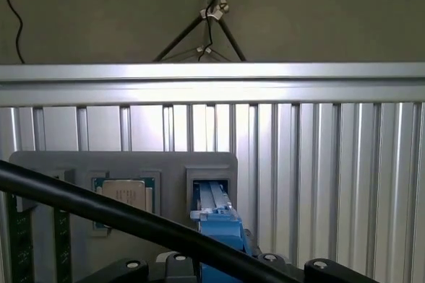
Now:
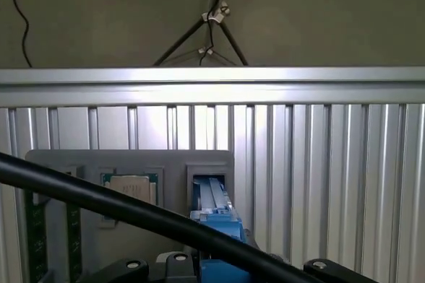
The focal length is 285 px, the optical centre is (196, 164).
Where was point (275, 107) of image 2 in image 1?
[280, 106]
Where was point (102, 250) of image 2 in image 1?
[93, 261]
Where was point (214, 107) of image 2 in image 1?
[214, 107]
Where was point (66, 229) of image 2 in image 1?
[53, 239]
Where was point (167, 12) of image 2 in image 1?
[164, 10]
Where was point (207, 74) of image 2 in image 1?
[207, 70]
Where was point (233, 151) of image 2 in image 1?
[234, 152]
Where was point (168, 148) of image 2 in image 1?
[164, 149]
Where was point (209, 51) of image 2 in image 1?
[208, 50]
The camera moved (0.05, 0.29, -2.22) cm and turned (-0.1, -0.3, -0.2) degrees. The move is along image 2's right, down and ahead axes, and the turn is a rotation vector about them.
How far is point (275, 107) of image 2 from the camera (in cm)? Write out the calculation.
Same point in image 1: (280, 106)
Lens distortion: small
With the camera's turn undone = (280, 106) rotated by (0.1, 0.3, 0.2) degrees = (282, 106)
Parallax in x = 282 - 275 = 7 px, too small to triangulate
Estimated depth ≈ 28.9 cm
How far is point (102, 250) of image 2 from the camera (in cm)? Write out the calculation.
Same point in image 1: (93, 261)
Lens distortion: small
With the camera's turn undone = (93, 261) rotated by (0.1, 0.3, 0.2) degrees = (94, 260)
Parallax in y = 260 - 250 = 10 px
Pixels from centre = 260 - 164 = 96 px
Depth = (focal length × move down - pixels from centre × move ahead) / parallax = (285 × 0.29 - 96 × (-2.22)) / 10 = (82.65 - (-213.12)) / 10 = 295.77 / 10 = 29.6 cm
